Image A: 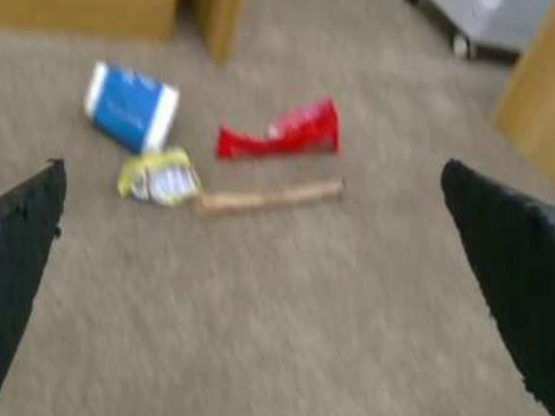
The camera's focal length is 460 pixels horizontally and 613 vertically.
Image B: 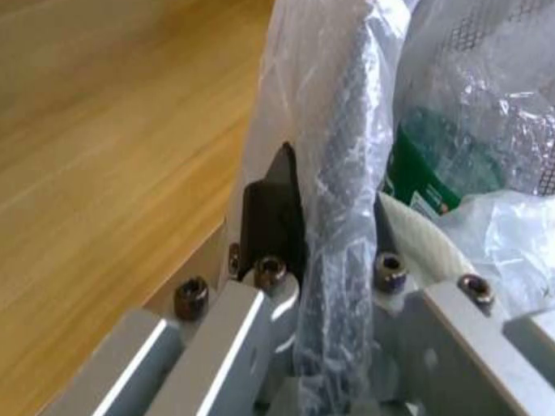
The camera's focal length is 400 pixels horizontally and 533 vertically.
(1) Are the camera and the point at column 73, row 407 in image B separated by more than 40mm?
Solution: yes
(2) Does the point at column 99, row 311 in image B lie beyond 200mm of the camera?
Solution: yes
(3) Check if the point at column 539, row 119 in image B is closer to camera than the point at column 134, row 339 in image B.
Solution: no
